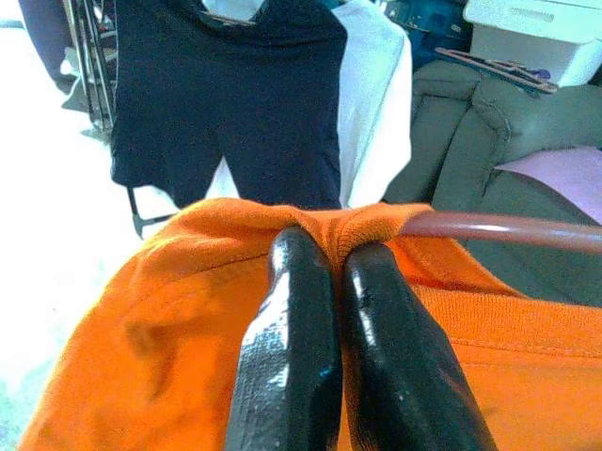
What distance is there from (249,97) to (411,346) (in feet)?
2.069

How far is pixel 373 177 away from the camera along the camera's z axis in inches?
29.31

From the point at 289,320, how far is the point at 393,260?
28mm

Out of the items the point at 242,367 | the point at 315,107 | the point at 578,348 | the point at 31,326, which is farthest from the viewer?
the point at 31,326

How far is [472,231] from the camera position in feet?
0.342

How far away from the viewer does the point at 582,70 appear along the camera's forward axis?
3.539ft

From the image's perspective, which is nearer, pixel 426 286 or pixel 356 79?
pixel 426 286

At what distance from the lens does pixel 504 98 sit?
966mm

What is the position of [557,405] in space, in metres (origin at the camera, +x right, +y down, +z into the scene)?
(0.078, 0.056, 0.117)

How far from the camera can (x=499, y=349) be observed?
10.5 cm

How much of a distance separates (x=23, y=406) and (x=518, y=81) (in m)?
1.324

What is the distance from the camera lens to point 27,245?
1003mm

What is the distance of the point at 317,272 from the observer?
0.240 feet

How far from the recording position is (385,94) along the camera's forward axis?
68.3 cm

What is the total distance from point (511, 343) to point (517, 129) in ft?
3.209

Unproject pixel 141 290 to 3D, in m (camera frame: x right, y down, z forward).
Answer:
(-0.051, 0.021, 0.118)

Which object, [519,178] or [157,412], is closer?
[157,412]

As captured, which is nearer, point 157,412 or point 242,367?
point 242,367

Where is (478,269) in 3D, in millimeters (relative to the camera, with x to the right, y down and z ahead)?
(53, 14, 115)

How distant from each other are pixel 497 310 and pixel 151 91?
698 millimetres

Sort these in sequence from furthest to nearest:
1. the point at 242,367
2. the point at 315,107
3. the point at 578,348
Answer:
the point at 315,107, the point at 578,348, the point at 242,367

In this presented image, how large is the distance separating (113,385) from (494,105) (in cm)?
108.1

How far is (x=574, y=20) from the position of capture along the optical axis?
3.223 feet
